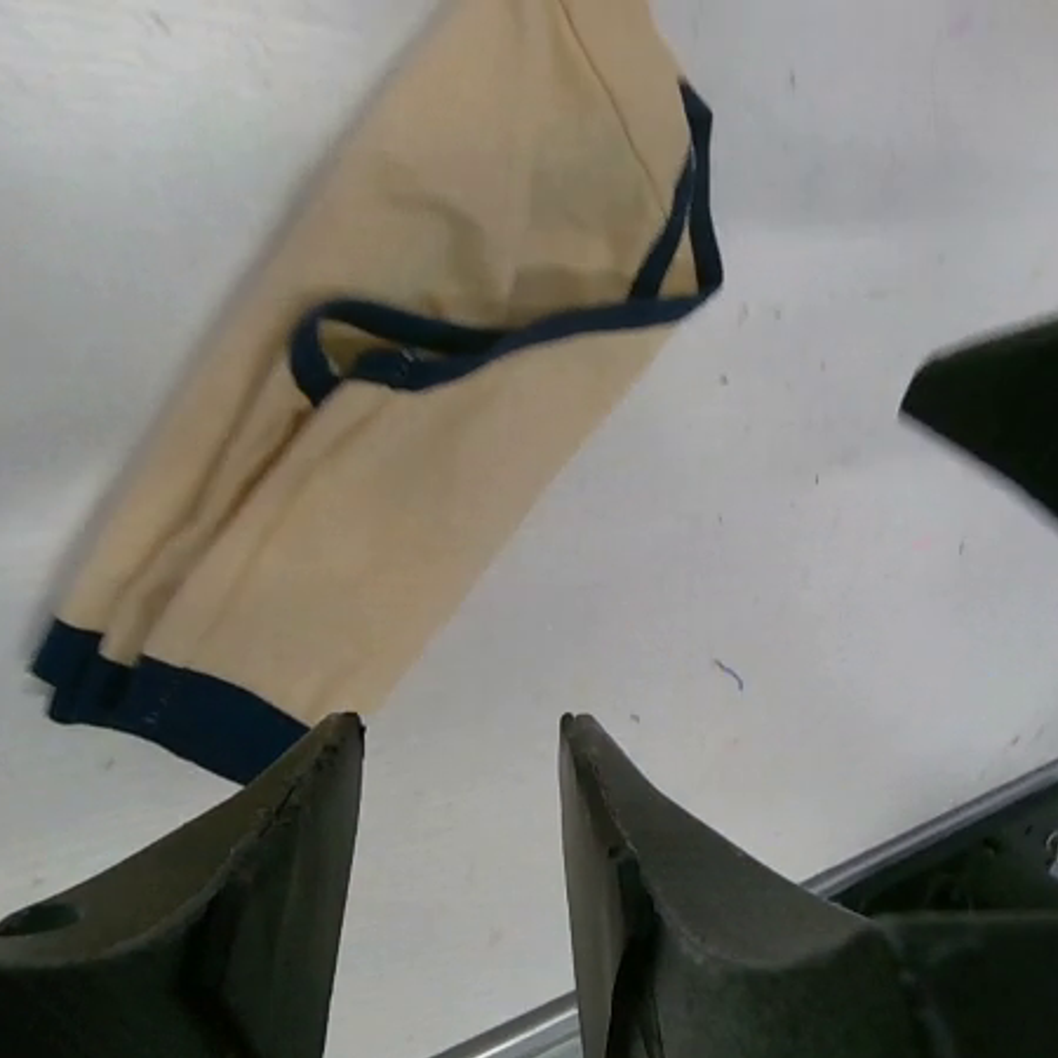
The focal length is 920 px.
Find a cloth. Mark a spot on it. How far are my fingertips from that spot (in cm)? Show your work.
Where the fingertips would meet: pixel (463, 723), depth ~ 14.8 cm
Cloth: pixel (494, 257), depth ~ 21.4 cm
Ahead = object depth - fingertip depth = 21.4 - 14.8 = 6.6 cm
Right of the fingertips ~ 0.4 cm
Down from the fingertips ~ -9.8 cm
Distance = sqrt(ahead**2 + right**2 + down**2) = sqrt(6.6**2 + 0.4**2 + (-9.8)**2) = 11.8 cm
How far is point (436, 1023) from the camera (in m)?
0.332
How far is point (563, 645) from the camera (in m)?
0.295
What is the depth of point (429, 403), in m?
0.210
